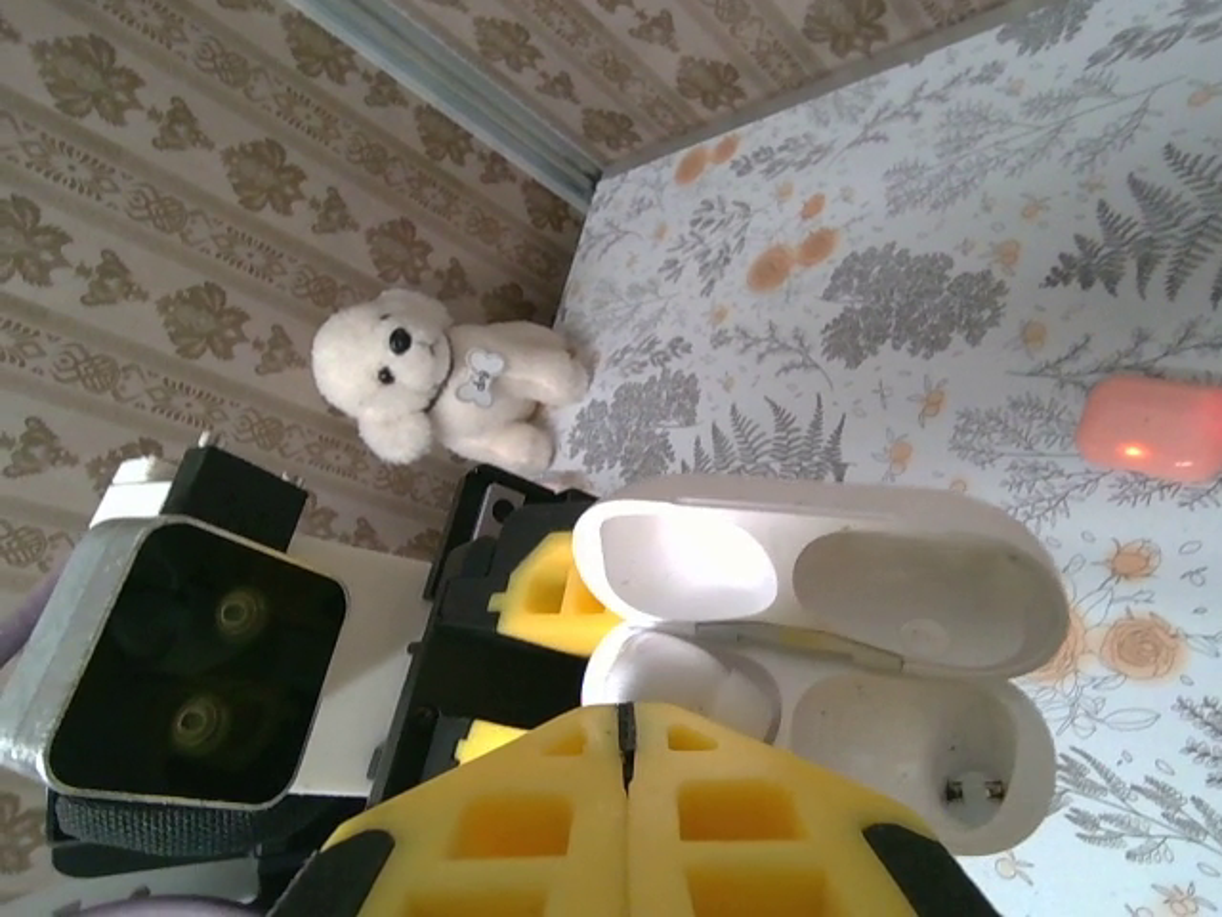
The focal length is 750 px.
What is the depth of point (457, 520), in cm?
18.0
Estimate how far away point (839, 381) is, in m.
0.489
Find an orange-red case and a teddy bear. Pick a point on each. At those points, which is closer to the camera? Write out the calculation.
Orange-red case: at (1152, 425), depth ≈ 32.8 cm
Teddy bear: at (440, 383), depth ≈ 64.3 cm
Compare the depths: 32.8 < 64.3
Answer: orange-red case
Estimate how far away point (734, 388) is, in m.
0.557
